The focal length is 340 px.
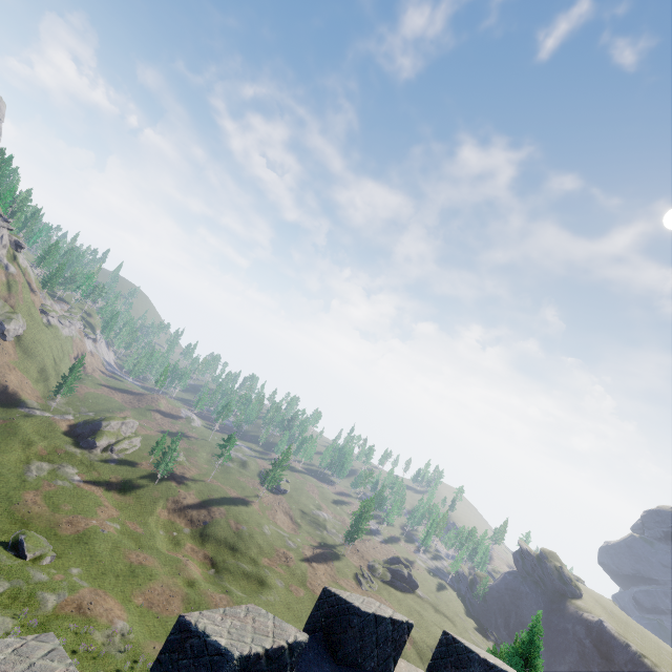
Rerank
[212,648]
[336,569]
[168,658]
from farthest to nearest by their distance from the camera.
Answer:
1. [336,569]
2. [168,658]
3. [212,648]

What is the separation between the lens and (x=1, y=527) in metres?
39.6

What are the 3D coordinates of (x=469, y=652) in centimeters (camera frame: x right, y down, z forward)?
(264, 625, 663)

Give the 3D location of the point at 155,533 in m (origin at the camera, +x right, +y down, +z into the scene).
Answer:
(-29.36, 32.27, 54.78)

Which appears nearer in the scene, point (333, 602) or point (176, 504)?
point (333, 602)

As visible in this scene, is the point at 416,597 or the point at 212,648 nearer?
the point at 212,648

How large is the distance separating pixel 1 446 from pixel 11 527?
63.9ft

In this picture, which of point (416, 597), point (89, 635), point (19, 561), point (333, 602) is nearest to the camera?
point (333, 602)

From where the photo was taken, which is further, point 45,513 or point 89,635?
point 45,513

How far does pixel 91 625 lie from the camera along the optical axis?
101 ft

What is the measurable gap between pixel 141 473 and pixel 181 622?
7520 cm

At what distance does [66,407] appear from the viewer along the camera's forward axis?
251 ft

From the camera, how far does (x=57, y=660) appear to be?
3.24 m

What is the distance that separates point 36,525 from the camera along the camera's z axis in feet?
139

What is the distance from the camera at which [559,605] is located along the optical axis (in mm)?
78062

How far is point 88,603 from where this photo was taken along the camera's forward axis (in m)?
33.1

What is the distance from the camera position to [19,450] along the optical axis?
179ft

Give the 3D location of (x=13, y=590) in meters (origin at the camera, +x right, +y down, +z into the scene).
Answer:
(-29.31, 23.11, 30.50)

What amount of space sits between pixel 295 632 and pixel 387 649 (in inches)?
103

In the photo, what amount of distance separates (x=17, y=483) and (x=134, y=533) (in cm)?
1753

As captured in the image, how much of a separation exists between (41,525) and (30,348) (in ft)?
174

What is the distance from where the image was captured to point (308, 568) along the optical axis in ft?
212

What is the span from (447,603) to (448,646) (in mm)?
94672
